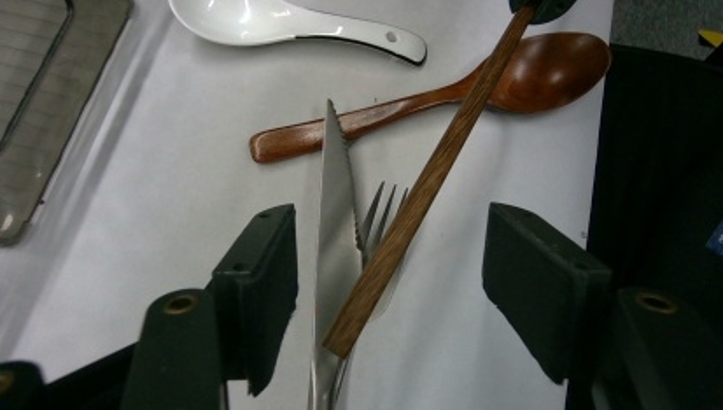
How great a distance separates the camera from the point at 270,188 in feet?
0.619

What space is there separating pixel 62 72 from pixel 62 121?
23 mm

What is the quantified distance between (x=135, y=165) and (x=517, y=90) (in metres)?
0.195

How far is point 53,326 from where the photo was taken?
0.173 meters

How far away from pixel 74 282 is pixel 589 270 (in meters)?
0.209

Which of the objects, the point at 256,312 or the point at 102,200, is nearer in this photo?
the point at 256,312

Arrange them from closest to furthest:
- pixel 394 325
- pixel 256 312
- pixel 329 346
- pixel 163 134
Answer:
pixel 256 312 → pixel 329 346 → pixel 394 325 → pixel 163 134

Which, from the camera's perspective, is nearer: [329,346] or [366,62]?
[329,346]

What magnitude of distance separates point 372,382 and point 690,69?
0.941 feet

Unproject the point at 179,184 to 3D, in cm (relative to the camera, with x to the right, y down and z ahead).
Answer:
(-9.1, -1.0, 18.9)

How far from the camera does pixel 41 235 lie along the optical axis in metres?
0.183

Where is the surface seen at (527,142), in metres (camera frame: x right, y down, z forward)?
(0.085, -0.032, 0.194)

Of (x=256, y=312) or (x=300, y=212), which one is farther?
(x=300, y=212)

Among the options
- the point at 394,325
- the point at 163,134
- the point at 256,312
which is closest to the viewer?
the point at 256,312

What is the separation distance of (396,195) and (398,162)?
0.057ft

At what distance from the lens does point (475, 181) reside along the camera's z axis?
0.189 meters

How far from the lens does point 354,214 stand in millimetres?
171

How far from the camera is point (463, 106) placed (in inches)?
4.75

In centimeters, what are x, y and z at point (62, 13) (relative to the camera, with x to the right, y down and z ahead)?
(-13.8, -8.8, 17.3)

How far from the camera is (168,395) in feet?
0.154

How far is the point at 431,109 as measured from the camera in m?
0.199

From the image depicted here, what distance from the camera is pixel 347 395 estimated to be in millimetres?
165

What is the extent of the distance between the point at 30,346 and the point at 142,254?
6.1 cm
